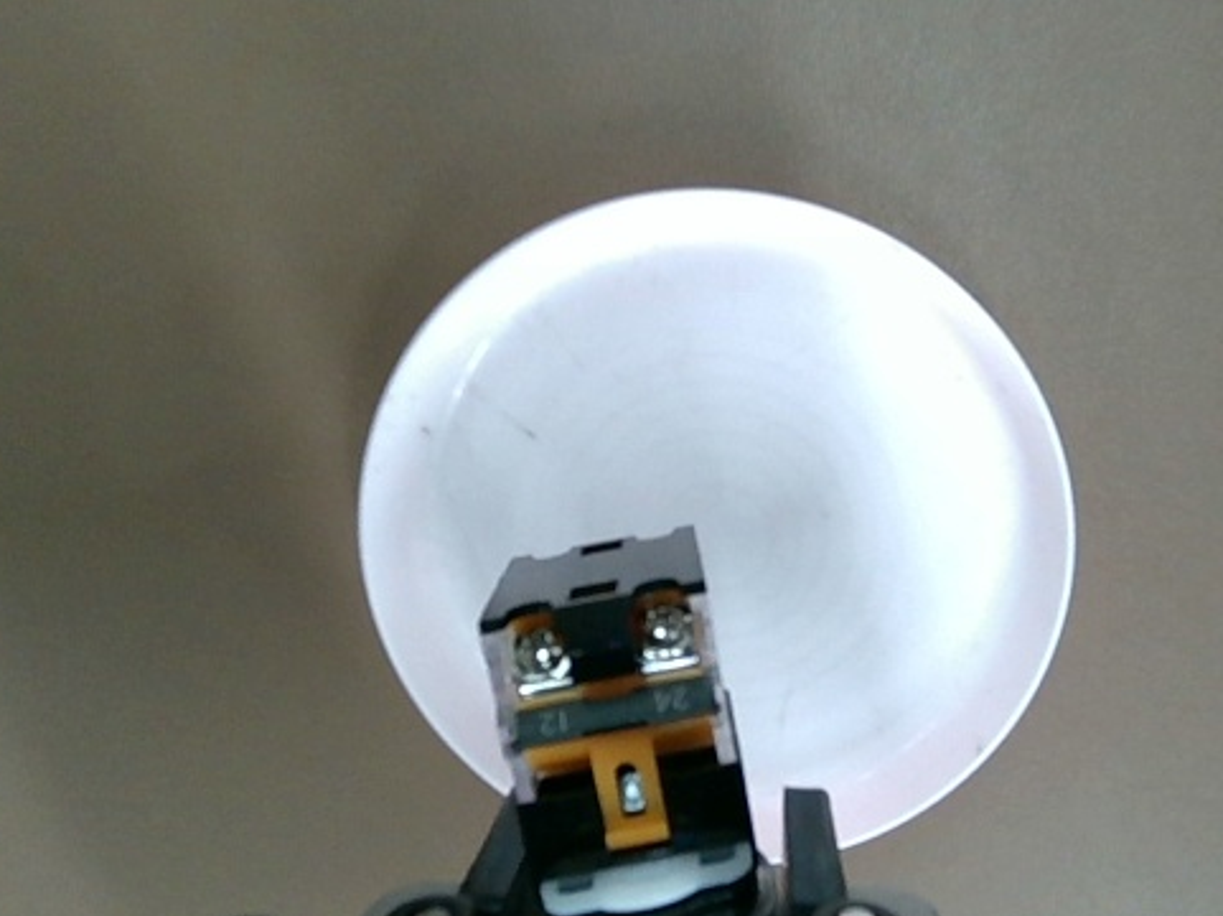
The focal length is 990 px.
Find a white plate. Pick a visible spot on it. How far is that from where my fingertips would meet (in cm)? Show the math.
Where the fingertips would meet: at (676, 848), depth ≈ 16.4 cm
White plate: at (748, 370), depth ≈ 25.2 cm
Ahead = object depth - fingertip depth = 25.2 - 16.4 = 8.8 cm
Right of the fingertips ≈ 1.3 cm
Down from the fingertips ≈ -9.0 cm
Straight-line distance = √(ahead² + right² + down²) = √(8.8² + 1.3² + (-9.0)²) = 12.7 cm
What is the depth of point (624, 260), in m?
0.242
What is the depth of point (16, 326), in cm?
26.4
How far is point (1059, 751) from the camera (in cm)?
28.5
